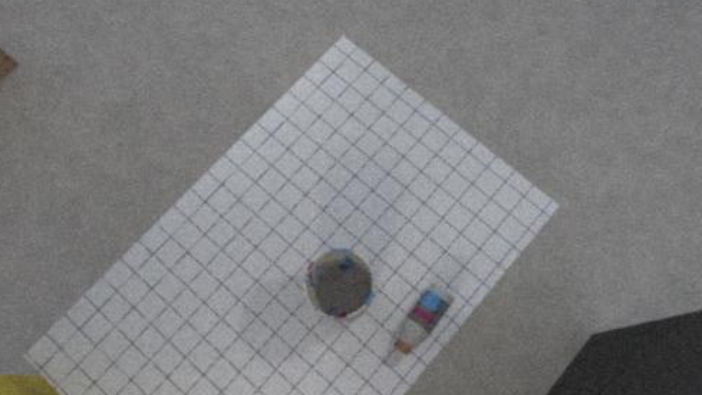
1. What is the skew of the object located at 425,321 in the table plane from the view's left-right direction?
52°.
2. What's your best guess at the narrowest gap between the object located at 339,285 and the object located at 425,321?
0.066 metres.
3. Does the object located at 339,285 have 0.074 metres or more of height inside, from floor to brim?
Yes.
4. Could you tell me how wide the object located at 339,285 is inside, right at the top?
0.110 metres.
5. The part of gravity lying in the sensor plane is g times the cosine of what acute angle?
73°.
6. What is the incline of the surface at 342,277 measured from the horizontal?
0°.
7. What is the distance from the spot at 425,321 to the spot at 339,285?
0.174 metres.
